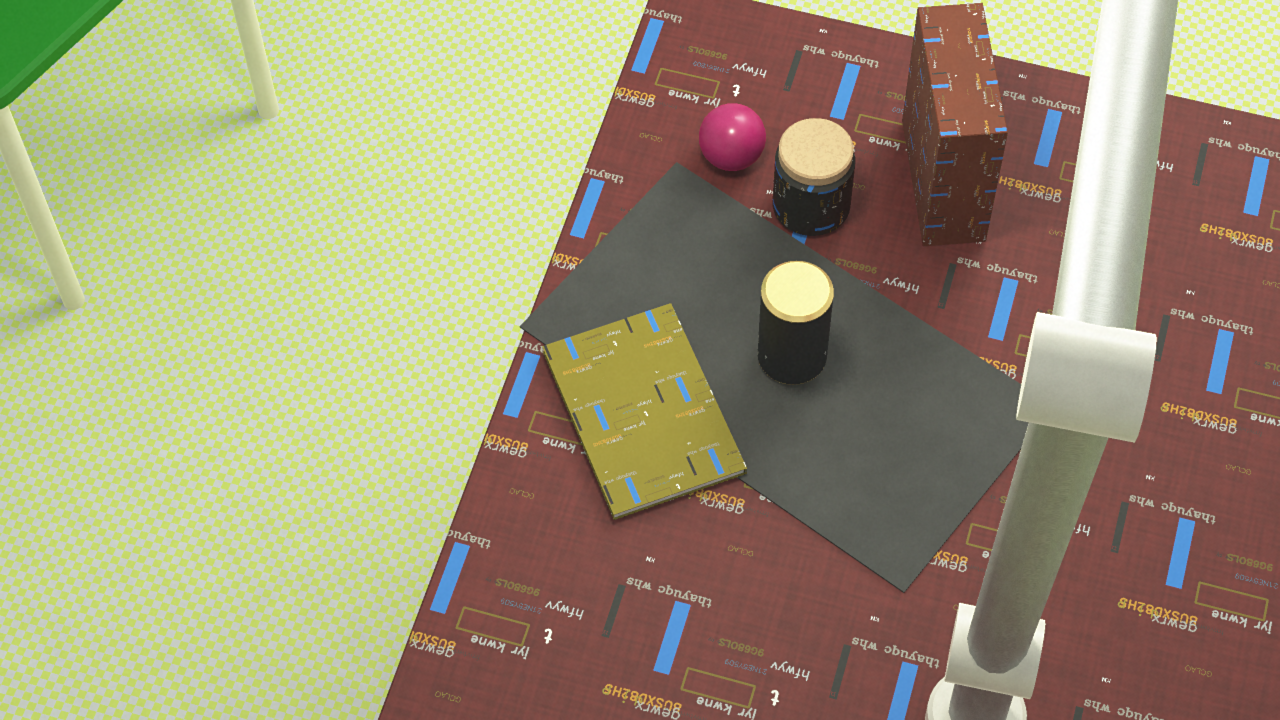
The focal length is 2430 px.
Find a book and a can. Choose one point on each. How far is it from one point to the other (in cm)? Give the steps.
Book: at (643, 411), depth ≈ 227.0 cm
Can: at (794, 322), depth ≈ 219.4 cm
Gap in the image plane ≈ 15.9 cm
Depth gap = 227.0 − 219.4 = 7.6 cm
Total distance = √(gap in the image plane² + depth gap²) = √(15.9² + 7.6²) = 17.6 cm
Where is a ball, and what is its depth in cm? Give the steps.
Pixel: (732, 137)
Edge pixels: (732, 103), (732, 170)
Size in the image = 170 − 103 = 67 px
Actual size ≈ 6.6 cm
Depth = focal length × actual size ÷ size in the image = 2430 × 6.6 ÷ 67 = 239.4 cm
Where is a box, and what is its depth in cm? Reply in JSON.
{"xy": [953, 124], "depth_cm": 222.4}
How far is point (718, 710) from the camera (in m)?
2.13
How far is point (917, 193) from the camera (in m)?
2.38
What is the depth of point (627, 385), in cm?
228.5
